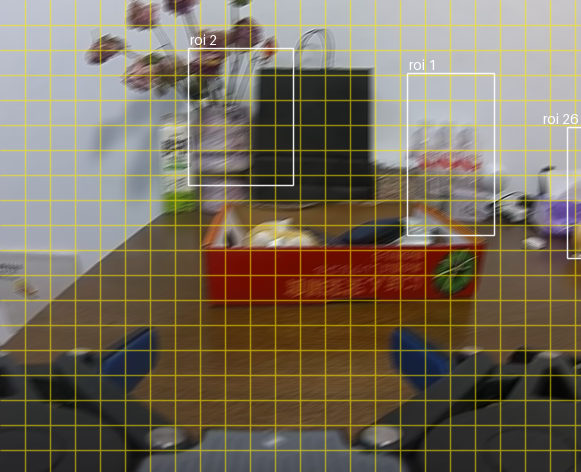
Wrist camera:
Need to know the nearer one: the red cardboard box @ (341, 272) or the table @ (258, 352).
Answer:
The table
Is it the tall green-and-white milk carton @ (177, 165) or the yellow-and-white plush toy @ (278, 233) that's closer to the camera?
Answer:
The yellow-and-white plush toy
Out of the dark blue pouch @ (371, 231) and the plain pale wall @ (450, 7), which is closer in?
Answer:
The dark blue pouch
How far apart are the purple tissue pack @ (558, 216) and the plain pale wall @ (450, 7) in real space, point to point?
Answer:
About 59.2 centimetres
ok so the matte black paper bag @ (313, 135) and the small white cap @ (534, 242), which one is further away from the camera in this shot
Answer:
The matte black paper bag
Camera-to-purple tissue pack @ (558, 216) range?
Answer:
About 66.9 centimetres
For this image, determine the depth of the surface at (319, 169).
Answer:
About 79.7 centimetres
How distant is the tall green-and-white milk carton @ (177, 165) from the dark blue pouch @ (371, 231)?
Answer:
About 53.3 centimetres
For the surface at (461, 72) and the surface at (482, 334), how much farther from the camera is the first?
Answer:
About 48.0 centimetres
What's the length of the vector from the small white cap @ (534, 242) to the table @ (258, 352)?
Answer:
About 58.3 centimetres
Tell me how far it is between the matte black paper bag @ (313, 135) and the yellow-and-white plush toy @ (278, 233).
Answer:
About 36.5 centimetres
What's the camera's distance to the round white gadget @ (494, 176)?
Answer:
About 83.0 centimetres
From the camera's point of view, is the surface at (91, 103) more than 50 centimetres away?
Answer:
Yes
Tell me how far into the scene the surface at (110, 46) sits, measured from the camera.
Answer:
About 64.5 centimetres
